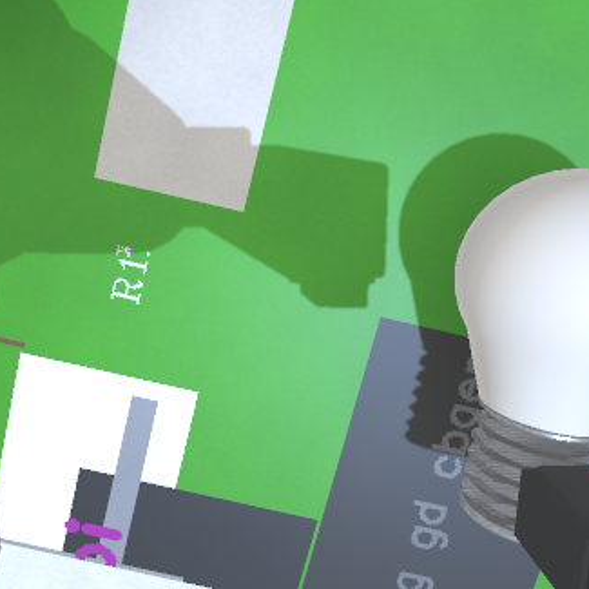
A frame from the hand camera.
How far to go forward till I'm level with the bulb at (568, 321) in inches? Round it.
1

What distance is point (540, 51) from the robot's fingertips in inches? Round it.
5

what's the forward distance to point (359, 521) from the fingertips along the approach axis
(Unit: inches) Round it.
3

